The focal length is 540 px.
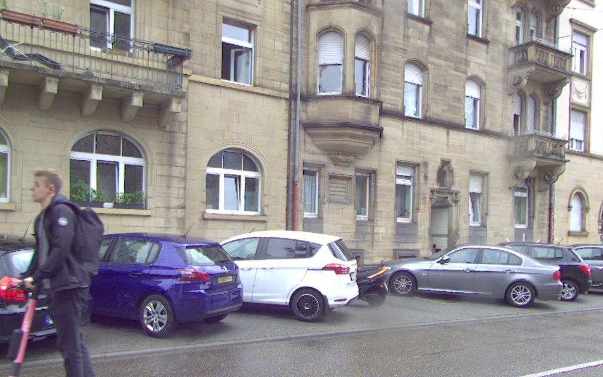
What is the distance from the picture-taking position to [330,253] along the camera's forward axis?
9874mm

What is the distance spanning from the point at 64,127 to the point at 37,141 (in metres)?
0.72

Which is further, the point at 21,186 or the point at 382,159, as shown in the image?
the point at 382,159

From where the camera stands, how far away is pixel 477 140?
23183 millimetres

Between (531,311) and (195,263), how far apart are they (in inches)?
327

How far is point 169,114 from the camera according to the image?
45.5 feet

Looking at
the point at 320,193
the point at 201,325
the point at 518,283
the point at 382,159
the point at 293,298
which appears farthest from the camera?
the point at 382,159

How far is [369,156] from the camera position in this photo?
63.3 ft

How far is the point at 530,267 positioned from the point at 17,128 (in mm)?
12555

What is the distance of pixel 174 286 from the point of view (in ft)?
25.0

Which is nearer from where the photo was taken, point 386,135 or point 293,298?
point 293,298

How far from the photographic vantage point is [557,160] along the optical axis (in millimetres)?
24975

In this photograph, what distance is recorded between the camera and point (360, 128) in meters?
17.7

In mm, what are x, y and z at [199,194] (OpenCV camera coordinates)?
(-2912, 156, 15137)

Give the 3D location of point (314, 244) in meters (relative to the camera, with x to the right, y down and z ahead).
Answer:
(0.22, 1.00, 9.92)

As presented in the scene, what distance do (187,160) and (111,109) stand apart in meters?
2.60

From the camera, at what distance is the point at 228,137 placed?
51.8ft

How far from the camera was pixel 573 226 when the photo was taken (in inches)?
1087

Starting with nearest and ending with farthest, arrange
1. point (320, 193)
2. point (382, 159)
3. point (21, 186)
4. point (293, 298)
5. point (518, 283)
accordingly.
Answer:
point (293, 298) < point (21, 186) < point (518, 283) < point (320, 193) < point (382, 159)

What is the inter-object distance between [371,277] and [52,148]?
7954mm

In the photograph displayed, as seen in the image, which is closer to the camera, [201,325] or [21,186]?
[201,325]

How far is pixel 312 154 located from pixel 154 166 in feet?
18.7

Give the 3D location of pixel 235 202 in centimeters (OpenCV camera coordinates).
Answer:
(-202, 42, 1613)
